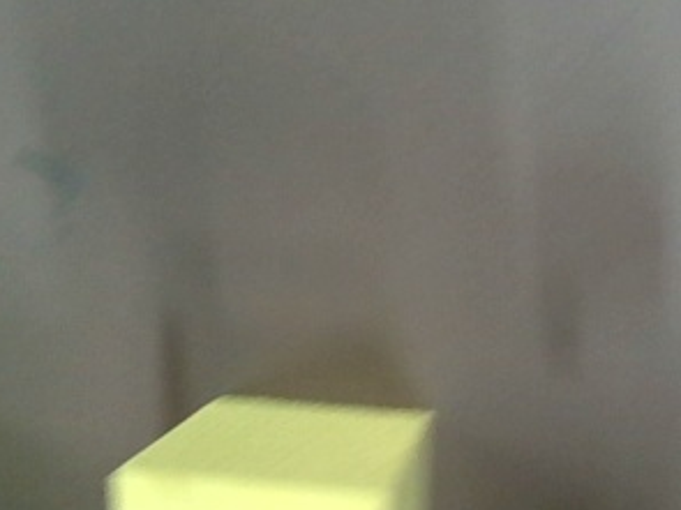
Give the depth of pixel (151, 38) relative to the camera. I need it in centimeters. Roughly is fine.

25

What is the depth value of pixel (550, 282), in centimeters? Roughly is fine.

23

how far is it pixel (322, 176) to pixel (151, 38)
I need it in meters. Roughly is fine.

0.06

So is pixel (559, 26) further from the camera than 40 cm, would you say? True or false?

false

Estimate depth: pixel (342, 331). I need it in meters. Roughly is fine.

0.24

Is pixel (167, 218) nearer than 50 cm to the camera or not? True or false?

true

